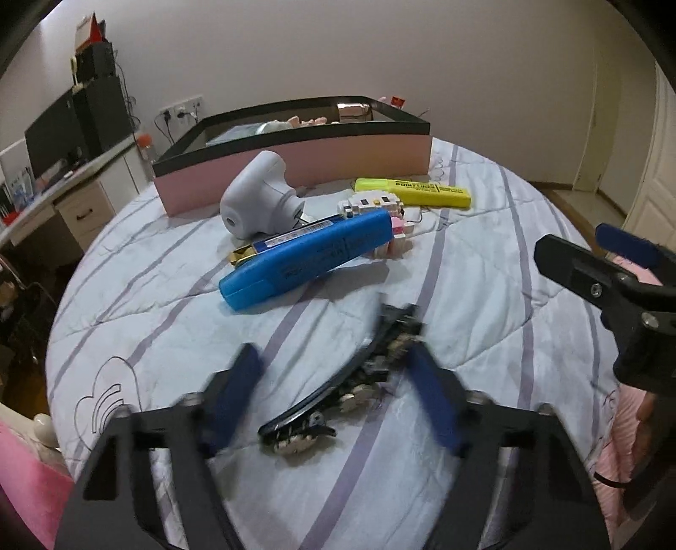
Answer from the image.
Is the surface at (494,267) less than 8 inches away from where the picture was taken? Yes
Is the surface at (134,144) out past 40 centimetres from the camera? Yes
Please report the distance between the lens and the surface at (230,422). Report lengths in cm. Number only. 7.6
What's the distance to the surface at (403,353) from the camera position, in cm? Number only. 10.9
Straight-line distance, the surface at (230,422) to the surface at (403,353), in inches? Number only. 3.0
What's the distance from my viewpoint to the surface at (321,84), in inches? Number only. 41.3
